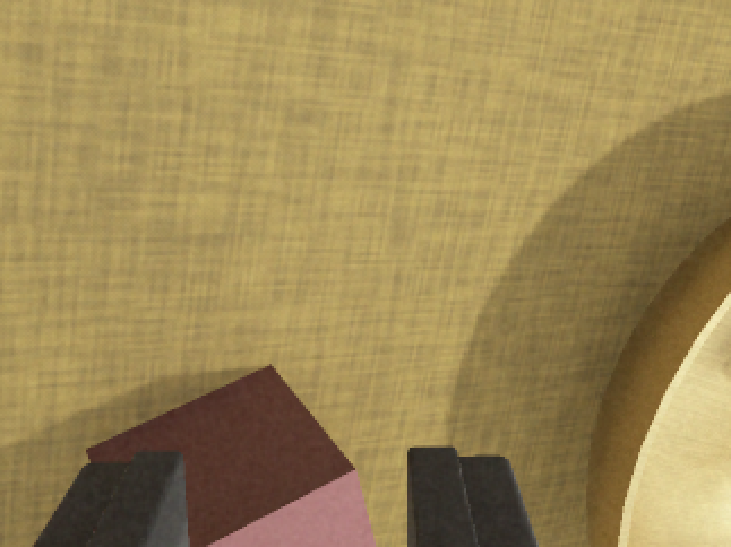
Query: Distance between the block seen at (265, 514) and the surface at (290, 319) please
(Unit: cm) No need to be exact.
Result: I get 5 cm.
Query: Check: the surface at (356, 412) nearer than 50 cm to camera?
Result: Yep
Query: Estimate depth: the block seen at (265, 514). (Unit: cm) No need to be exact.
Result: The depth is 18 cm.
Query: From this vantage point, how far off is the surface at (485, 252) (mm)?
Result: That's 234 mm.
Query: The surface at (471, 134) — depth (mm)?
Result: Its depth is about 219 mm.
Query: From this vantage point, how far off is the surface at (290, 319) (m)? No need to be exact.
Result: I'd estimate 0.22 m.
